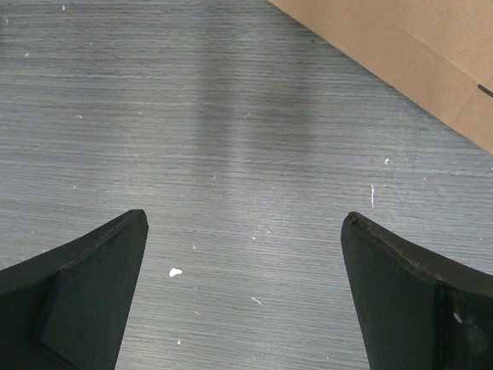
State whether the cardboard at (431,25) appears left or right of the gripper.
Right!
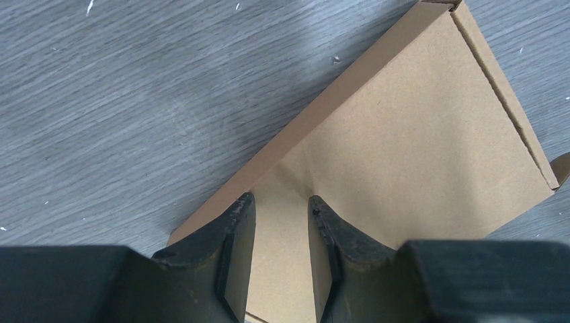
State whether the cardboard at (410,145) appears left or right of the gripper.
Right!
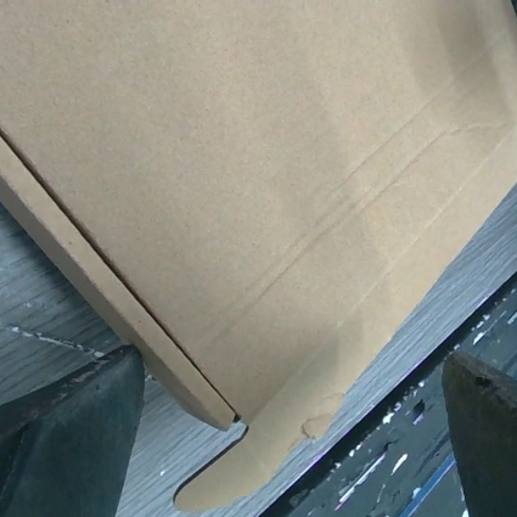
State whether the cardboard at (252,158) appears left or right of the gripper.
Left!
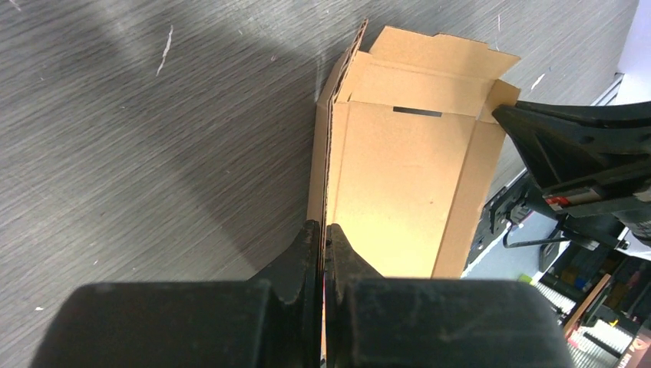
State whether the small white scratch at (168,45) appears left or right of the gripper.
Left!
